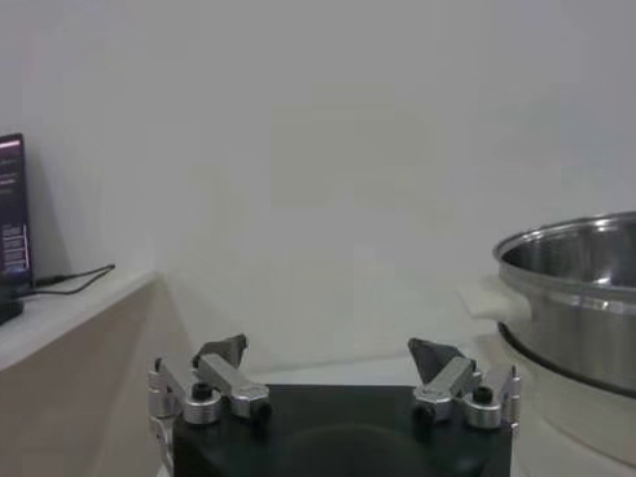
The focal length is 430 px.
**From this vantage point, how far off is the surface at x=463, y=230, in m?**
Estimated at 0.677 m.

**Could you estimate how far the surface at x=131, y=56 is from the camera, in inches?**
Maybe 26.8 in.

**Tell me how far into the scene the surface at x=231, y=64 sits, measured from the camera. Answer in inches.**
26.3 in or so.

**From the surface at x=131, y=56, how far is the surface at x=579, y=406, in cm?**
About 74.3 cm apart.

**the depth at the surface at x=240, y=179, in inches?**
Looks like 27.3 in.

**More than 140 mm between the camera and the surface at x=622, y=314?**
Yep

